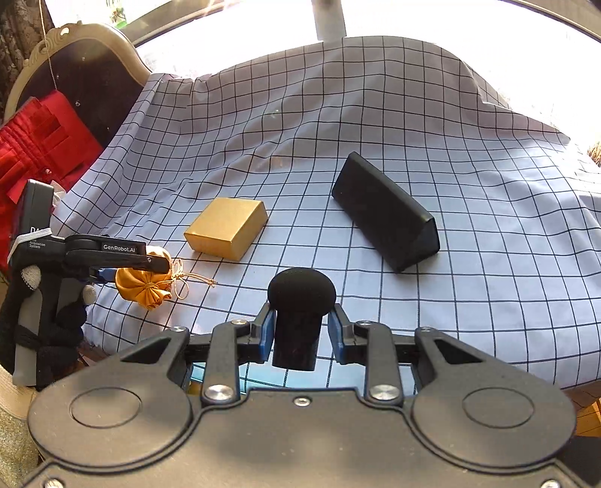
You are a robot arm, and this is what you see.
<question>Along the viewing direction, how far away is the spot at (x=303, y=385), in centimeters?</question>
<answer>Around 24.5 cm.</answer>
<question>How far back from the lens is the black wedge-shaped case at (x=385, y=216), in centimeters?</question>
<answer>Around 31.6 cm.</answer>
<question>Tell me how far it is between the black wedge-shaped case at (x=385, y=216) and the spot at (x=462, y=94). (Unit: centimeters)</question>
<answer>Around 38.3 cm.</answer>
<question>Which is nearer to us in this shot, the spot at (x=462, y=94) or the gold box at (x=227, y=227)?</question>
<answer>The gold box at (x=227, y=227).</answer>
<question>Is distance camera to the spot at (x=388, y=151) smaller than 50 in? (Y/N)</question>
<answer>Y.</answer>
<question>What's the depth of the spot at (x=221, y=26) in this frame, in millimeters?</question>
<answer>Around 542 mm.</answer>
